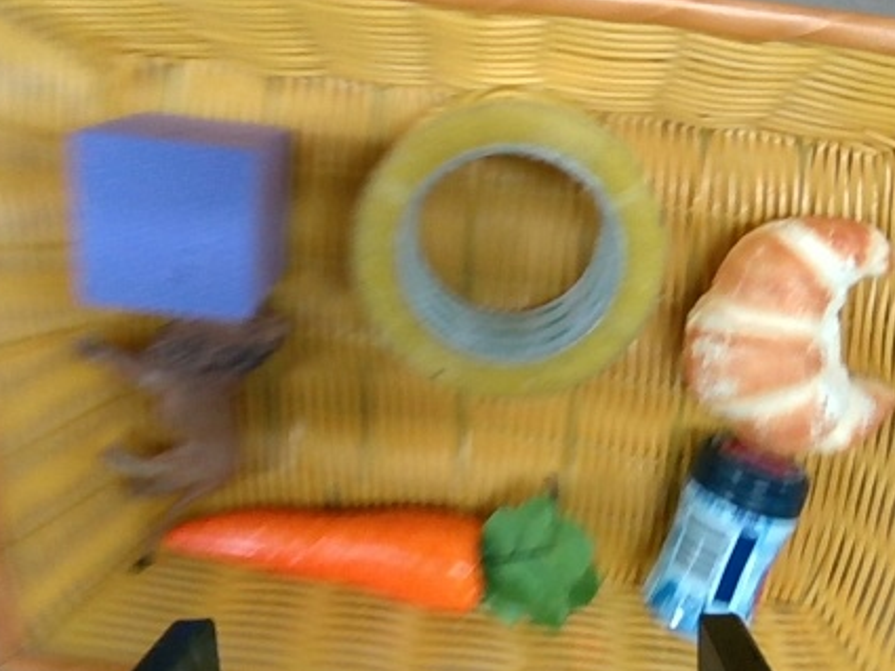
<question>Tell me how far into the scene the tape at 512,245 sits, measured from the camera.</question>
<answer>around 34.3 centimetres</answer>
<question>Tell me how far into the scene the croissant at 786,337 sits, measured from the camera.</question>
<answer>around 30.4 centimetres</answer>
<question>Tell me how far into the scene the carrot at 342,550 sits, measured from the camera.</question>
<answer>around 35.4 centimetres</answer>
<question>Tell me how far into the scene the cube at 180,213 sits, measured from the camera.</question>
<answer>around 27.4 centimetres</answer>
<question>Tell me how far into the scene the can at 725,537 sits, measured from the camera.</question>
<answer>around 32.7 centimetres</answer>
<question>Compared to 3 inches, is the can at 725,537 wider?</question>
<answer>nope</answer>
